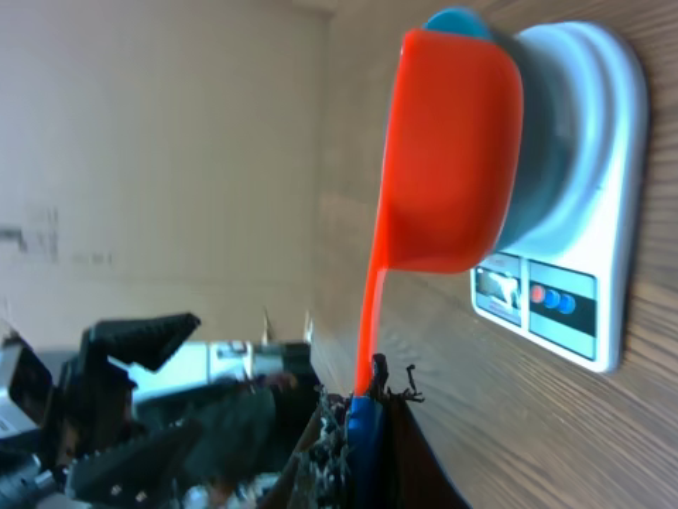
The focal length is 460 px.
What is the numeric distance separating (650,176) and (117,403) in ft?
1.327

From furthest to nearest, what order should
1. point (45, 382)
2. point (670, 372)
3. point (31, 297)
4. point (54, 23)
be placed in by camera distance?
point (31, 297), point (54, 23), point (45, 382), point (670, 372)

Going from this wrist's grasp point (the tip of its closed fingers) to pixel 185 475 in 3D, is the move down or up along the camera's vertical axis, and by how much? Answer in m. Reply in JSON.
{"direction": "down", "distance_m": 0.118}

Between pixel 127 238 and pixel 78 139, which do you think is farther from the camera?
pixel 127 238

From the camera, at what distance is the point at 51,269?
956mm

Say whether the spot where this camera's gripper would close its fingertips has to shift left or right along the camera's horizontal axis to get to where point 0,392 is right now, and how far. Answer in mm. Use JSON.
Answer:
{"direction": "left", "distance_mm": 205}

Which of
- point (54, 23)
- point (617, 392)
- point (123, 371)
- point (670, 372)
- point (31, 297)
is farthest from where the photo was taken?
point (31, 297)

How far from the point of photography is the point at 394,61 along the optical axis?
63.9 centimetres

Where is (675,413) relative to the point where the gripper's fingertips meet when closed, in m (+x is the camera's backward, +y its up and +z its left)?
(-0.138, -0.052, -0.175)

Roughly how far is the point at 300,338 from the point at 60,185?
601 mm

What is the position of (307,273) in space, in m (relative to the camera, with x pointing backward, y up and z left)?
(-1.123, -0.046, 0.073)

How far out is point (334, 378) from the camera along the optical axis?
0.934m

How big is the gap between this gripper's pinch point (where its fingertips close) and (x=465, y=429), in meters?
0.394

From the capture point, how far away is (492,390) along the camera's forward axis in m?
0.399

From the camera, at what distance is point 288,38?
0.972m

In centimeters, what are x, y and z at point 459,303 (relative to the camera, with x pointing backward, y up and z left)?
(-45.6, -4.9, -12.3)

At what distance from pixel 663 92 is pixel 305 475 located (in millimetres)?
287

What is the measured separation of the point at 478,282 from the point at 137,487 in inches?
11.67

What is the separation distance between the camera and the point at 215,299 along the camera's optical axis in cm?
107.5

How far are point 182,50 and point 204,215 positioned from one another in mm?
332

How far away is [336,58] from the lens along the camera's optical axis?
0.946 meters

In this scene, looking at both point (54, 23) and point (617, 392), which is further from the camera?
point (54, 23)

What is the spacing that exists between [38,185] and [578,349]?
97.2 centimetres

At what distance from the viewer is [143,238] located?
0.993 metres

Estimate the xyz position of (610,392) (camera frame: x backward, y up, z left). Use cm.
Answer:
(-27.4, -8.7, -17.2)

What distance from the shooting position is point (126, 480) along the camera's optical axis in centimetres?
30.9
